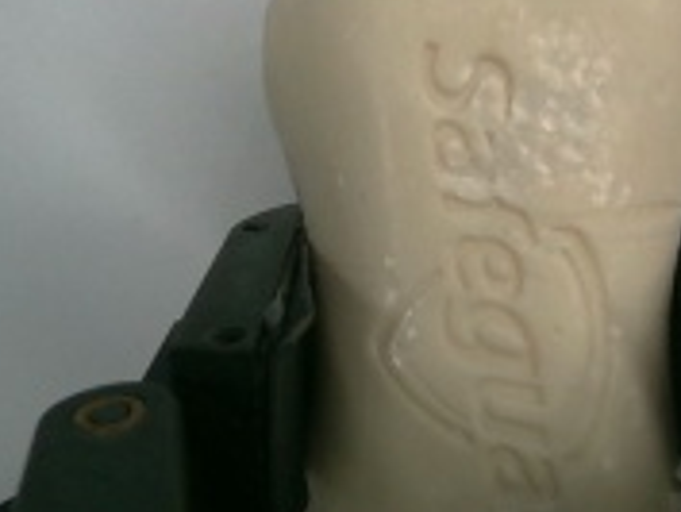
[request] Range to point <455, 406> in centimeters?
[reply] 8.0 centimetres.
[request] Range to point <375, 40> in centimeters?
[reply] 8.1 centimetres.
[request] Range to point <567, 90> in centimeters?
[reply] 7.9 centimetres.
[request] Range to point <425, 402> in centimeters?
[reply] 8.1 centimetres.
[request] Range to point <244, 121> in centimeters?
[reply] 15.0 centimetres.
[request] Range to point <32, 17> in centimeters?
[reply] 15.0 centimetres.
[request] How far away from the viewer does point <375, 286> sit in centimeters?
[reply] 8.2 centimetres.
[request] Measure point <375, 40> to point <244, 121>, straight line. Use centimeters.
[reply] 7.2 centimetres.
